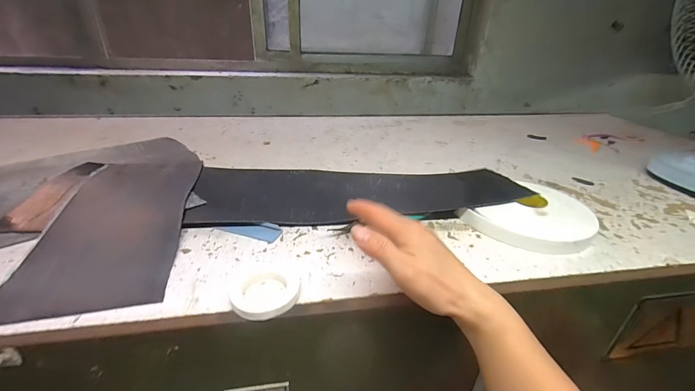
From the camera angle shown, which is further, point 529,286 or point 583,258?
point 583,258

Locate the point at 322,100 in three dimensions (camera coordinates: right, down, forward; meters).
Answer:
(-0.122, -0.466, 1.586)

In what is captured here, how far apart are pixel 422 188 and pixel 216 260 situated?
28.6cm

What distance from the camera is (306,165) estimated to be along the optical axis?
55.4 cm

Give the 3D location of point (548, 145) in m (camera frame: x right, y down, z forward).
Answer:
(0.430, -0.107, 0.693)

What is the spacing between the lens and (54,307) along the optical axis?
10.85 inches

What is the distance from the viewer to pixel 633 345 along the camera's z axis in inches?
15.29

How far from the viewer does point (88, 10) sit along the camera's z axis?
4.504ft

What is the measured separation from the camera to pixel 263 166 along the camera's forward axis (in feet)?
1.78

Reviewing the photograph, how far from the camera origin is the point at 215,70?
1514 millimetres

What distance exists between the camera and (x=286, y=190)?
462 mm

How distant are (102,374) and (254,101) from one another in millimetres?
1429

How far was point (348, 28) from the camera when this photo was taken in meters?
1.58

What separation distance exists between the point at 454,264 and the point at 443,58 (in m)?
1.65

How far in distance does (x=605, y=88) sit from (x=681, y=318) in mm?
1799

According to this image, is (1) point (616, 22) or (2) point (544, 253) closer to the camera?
(2) point (544, 253)

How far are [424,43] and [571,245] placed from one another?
1498 mm

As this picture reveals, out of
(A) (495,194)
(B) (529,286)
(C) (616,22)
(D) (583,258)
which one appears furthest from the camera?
(C) (616,22)

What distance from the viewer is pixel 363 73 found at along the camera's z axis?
159.7 cm

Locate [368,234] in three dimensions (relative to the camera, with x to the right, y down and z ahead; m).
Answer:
(0.017, 0.032, 0.264)

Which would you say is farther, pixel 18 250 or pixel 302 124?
pixel 302 124

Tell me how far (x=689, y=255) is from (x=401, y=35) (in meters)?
1.51

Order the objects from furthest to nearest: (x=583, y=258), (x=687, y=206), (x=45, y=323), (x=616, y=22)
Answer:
(x=616, y=22) → (x=687, y=206) → (x=583, y=258) → (x=45, y=323)
